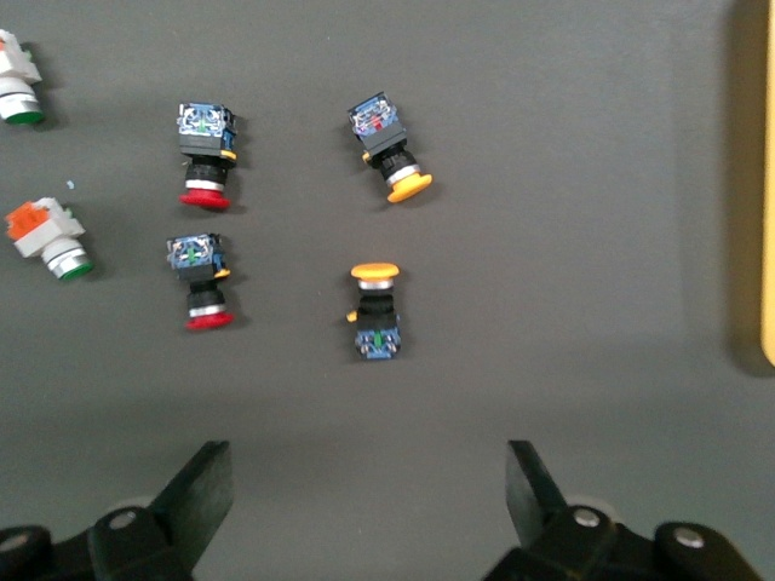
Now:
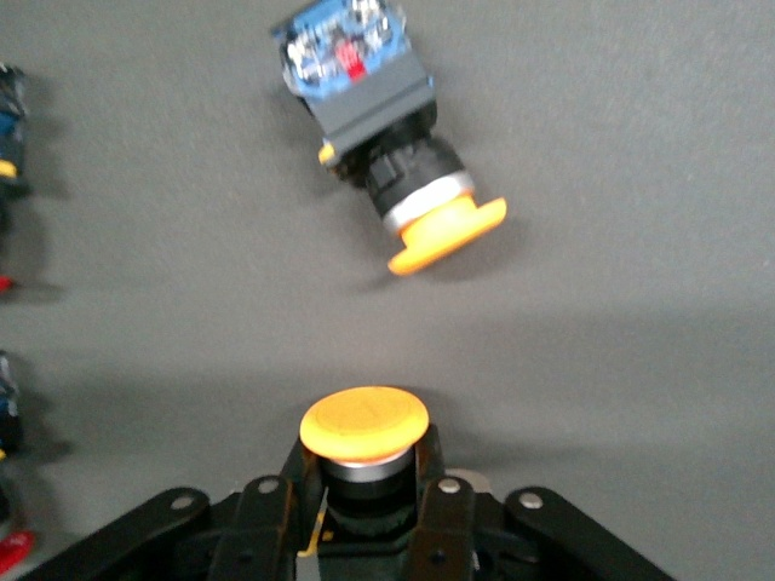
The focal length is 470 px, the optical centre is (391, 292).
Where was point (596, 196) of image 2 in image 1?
[470, 175]
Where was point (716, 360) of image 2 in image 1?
[517, 243]
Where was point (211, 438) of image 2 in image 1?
[309, 273]
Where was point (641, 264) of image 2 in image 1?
[487, 203]
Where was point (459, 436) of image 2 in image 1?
[413, 273]
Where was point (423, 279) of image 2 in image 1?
[400, 206]
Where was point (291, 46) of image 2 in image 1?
[354, 116]
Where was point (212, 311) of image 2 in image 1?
[312, 218]
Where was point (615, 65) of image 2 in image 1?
[478, 123]
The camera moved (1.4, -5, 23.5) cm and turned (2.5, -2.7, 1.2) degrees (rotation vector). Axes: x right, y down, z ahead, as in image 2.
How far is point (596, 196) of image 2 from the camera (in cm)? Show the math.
Same point in image 1: (470, 175)
Lens distortion: small
Without the rotation = (470, 175) rotated by (-2.5, 2.7, -1.2) degrees = (490, 194)
Disparity in x = 490 − 596 = -106 px
Pixels from centre = 490 − 391 = 99 px
Depth = (focal length × move right − pixels from centre × move ahead) ÷ disparity = (470 × 1.4 − 99 × 23.5) ÷ (-106) = (658 − 2326.5) ÷ (-106) = -1668.5 ÷ (-106) = 15.7 cm
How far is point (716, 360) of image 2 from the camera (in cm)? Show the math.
Same point in image 1: (517, 243)
Lens distortion: small
Without the rotation = (517, 243) rotated by (-2.5, 2.7, -1.2) degrees = (540, 260)
Disparity in x = 540 − 716 = -176 px
Pixels from centre = 540 − 391 = 149 px
Depth = (focal length × move right − pixels from centre × move ahead) ÷ disparity = (470 × 1.4 − 149 × 23.5) ÷ (-176) = (658 − 3501.5) ÷ (-176) = -2843.5 ÷ (-176) = 16.2 cm
